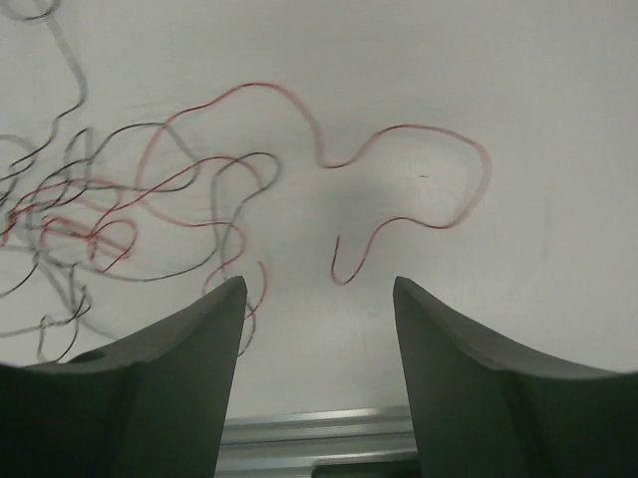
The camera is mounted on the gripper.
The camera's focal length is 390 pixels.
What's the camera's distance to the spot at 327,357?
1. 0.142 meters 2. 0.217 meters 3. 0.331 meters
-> 3
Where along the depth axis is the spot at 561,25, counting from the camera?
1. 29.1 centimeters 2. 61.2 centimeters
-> 1
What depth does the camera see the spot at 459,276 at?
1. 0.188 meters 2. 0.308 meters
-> 2
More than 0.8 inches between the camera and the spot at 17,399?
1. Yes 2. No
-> 1
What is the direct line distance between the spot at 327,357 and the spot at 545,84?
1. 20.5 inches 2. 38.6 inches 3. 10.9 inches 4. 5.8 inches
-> 3
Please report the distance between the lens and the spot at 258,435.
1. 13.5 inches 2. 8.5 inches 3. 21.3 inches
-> 1
